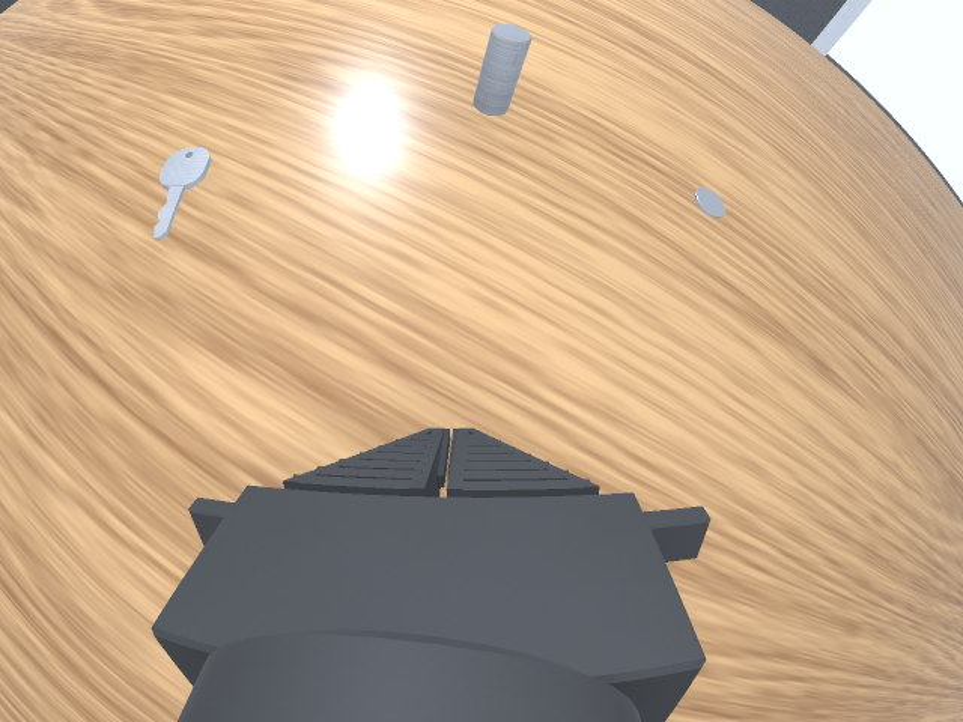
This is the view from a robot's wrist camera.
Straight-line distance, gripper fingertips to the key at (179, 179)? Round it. 0.16 m
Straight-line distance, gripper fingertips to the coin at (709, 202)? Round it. 0.18 m
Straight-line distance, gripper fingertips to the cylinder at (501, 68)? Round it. 0.16 m
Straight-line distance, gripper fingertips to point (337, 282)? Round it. 0.07 m
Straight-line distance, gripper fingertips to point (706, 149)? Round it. 0.23 m
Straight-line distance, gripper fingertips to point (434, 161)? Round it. 0.12 m
